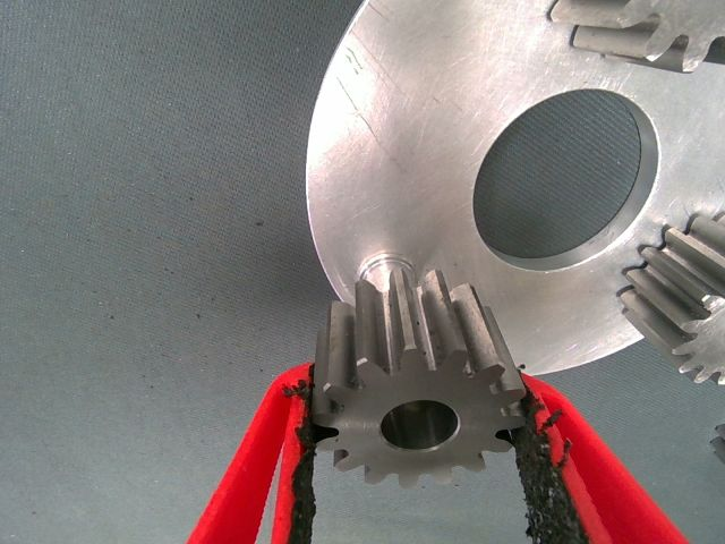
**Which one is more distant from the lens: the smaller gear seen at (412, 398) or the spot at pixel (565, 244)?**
the spot at pixel (565, 244)

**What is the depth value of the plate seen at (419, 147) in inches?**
~4.4 inches

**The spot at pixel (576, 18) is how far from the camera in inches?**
~3.5 inches

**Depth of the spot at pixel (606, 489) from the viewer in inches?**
~2.6 inches

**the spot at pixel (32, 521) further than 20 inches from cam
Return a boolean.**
false

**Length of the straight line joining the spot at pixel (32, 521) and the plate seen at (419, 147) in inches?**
~8.7 inches

